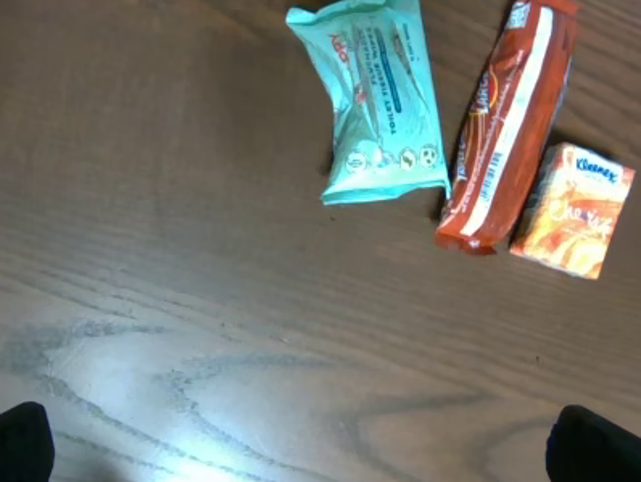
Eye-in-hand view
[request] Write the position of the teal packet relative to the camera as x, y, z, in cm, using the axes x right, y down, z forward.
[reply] (4.2, -8.4, 28.6)
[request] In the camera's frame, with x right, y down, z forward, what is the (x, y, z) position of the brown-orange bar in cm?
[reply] (12.5, -7.7, 31.1)
